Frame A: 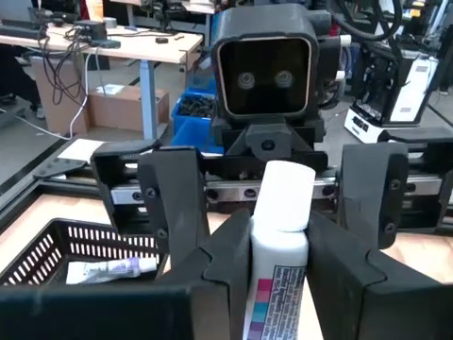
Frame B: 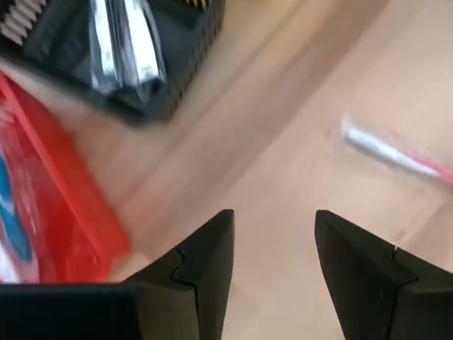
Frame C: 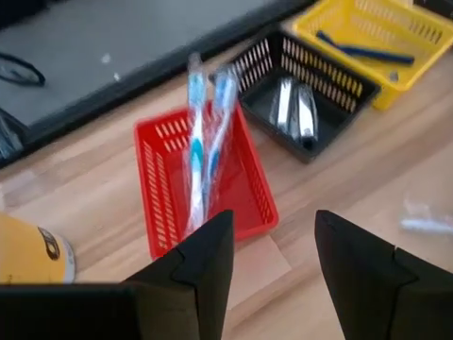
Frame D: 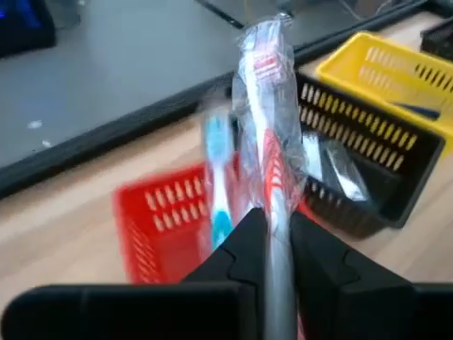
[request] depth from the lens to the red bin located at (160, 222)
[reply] About 23.8 cm
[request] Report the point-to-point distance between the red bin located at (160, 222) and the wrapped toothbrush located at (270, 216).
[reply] About 15.7 cm
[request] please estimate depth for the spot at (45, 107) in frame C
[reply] About 162.8 cm
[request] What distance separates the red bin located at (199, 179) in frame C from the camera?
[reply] About 30.3 cm
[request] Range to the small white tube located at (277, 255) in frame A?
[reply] About 8.5 cm
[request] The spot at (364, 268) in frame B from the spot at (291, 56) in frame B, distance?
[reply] About 17.6 cm
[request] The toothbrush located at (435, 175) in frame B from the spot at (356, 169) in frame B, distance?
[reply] About 5.0 cm
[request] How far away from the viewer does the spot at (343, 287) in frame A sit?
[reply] About 6.6 cm
